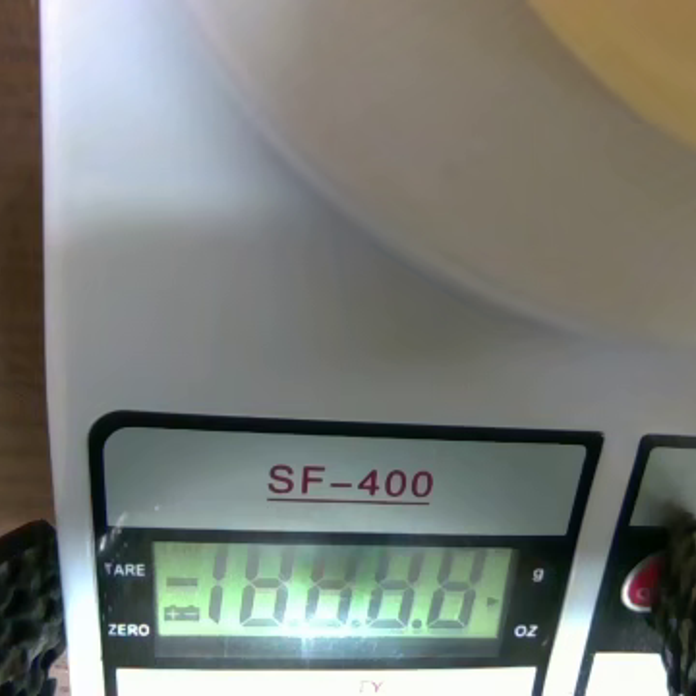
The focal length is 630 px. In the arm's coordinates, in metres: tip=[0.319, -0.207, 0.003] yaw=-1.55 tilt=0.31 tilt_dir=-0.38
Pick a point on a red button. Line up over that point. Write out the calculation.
Red button: pixel (644, 577)
Where the gripper would land: (369, 571)
Error right in the image ≈ 0.041 m
Error up in the image ≈ -0.001 m
Image right, in the arm's axes = (cos(yaw), sin(yaw)) = (cos(-1.55), sin(-1.55)) = (0.021, -1.000)
Image up, in the arm's axes = (-sin(yaw), cos(yaw)) = (1.000, 0.021)
Move = error right × image right + error up × image up = 0.041 × (0.021, -1.000) + (-0.001) × (1.000, 0.021) = (0.000, -0.041) m
Target = tip + move = (0.319, -0.207) + (0.000, -0.041) = (0.319, -0.248) m
Distance to move = √(0.000² + (-0.041)²) = 0.041 m
Lined up to begin with (within 0.02 m)? 0.041 ≥ 0.02, so no
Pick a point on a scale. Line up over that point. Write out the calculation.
Scale: pixel (374, 466)
Where the gripper would land: (369, 571)
Error right in the image ≈ -0.001 m
Error up in the image ≈ 0.020 m
Image right, in the arm's axes = (cos(yaw), sin(yaw)) = (cos(-1.55), sin(-1.55)) = (0.021, -1.000)
Image up, in the arm's axes = (-sin(yaw), cos(yaw)) = (1.000, 0.021)
Move = error right × image right + error up × image up = -0.001 × (0.021, -1.000) + 0.020 × (1.000, 0.021) = (0.020, 0.001) m
Target = tip + move = (0.319, -0.207) + (0.020, 0.001) = (0.339, -0.206) m
Distance to move = √(0.020² + 0.001²) = 0.02002 m
Lined up to begin with (within 0.02 m)? 0.02002 ≥ 0.02, so no
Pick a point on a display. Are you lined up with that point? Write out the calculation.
Display: pixel (240, 590)
Where the gripper would land: (369, 571)
Error right in the image ≈ -0.019 m
Error up in the image ≈ 0.000 m
Image right, in the arm's axes = (cos(yaw), sin(yaw)) = (cos(-1.55), sin(-1.55)) = (0.021, -1.000)
Image up, in the arm's axes = (-sin(yaw), cos(yaw)) = (1.000, 0.021)
Move = error right × image right + error up × image up = -0.019 × (0.021, -1.000) + 0.000 × (1.000, 0.021) = (0.000, 0.019) m
Target = tip + move = (0.319, -0.207) + (0.000, 0.019) = (0.319, -0.188) m
Distance to move = √(0.000² + 0.019²) = 0.019 m
Lined up (within 0.02 m)? 0.019 < 0.02, so yes
